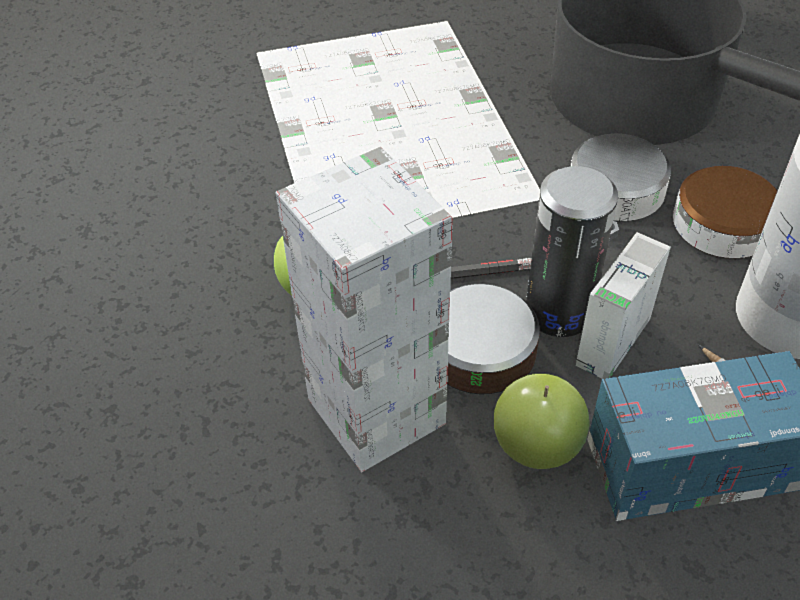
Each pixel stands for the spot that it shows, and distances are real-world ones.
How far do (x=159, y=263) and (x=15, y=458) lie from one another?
7.95 inches

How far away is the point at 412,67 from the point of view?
0.963m

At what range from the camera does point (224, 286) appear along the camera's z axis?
0.766 m

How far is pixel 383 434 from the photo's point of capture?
630 mm

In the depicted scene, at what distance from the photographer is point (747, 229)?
750 mm

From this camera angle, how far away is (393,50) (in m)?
0.983

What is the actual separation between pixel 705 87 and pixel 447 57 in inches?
10.62

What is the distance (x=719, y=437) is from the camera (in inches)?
22.65

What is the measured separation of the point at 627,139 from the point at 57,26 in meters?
0.633

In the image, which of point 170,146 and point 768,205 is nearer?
point 768,205

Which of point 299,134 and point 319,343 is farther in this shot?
point 299,134

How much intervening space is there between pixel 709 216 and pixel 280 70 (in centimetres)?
46.0

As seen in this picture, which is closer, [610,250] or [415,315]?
[415,315]

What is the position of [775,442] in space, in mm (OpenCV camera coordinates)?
(232, 88, 575)

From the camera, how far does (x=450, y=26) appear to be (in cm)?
101.2

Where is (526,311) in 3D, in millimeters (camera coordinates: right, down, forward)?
(94, 9, 696)

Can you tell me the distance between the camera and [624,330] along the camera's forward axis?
0.663m
